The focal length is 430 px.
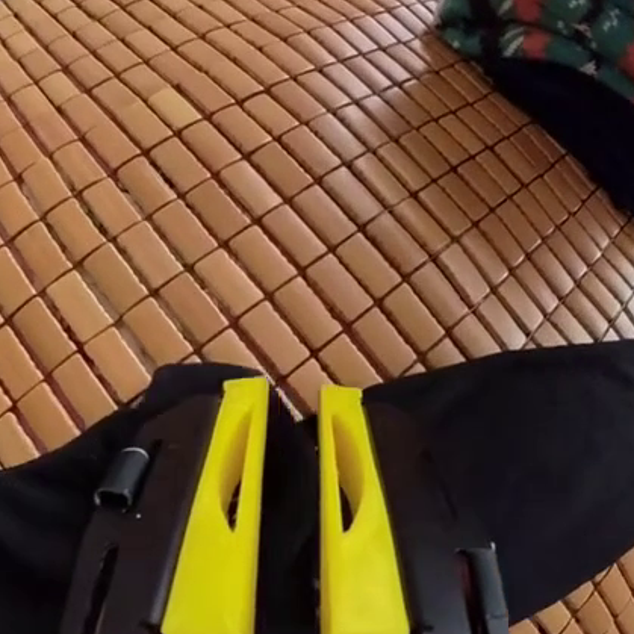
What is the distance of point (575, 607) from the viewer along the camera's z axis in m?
0.237

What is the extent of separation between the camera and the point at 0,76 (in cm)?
27.9

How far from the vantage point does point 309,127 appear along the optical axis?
1.031 ft

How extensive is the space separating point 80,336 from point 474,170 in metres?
0.322

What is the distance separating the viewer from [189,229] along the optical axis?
268 millimetres

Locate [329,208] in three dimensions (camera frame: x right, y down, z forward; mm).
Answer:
(9, -76, 294)

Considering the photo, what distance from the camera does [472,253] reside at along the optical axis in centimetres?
30.8

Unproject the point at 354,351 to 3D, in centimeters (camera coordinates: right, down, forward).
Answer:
(2.4, 2.1, 26.5)

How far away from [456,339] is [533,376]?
64 millimetres

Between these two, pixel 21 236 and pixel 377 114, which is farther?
pixel 377 114

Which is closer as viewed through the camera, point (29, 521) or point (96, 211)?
point (29, 521)

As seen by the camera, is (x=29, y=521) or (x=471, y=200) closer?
(x=29, y=521)

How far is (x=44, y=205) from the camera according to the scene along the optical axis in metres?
0.252

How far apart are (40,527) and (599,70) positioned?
0.566m

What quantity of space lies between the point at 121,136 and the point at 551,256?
34.8cm

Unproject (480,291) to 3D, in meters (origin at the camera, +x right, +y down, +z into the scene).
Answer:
(0.119, -0.021, 0.300)

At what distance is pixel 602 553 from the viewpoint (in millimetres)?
251

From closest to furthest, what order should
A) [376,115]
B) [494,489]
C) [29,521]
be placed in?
[29,521] < [494,489] < [376,115]

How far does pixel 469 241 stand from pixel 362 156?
0.102 meters

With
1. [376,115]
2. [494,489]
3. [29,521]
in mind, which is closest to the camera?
[29,521]

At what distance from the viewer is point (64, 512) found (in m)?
0.190

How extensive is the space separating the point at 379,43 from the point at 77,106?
0.275 metres

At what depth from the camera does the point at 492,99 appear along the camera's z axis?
1.242ft
